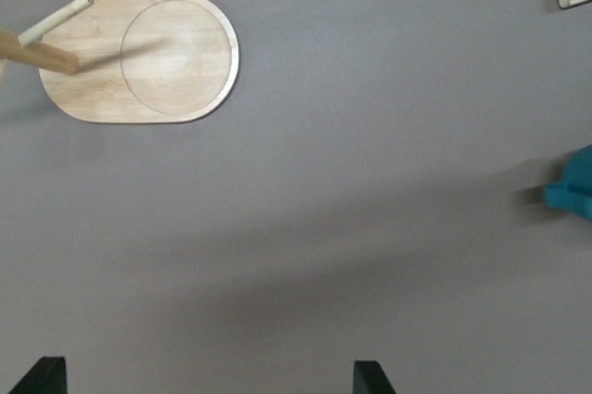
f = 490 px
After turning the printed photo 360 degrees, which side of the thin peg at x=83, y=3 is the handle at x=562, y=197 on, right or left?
right
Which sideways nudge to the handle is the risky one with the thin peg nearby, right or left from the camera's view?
left
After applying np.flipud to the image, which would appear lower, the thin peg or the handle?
the thin peg
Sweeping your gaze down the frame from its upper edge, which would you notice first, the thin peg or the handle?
the thin peg
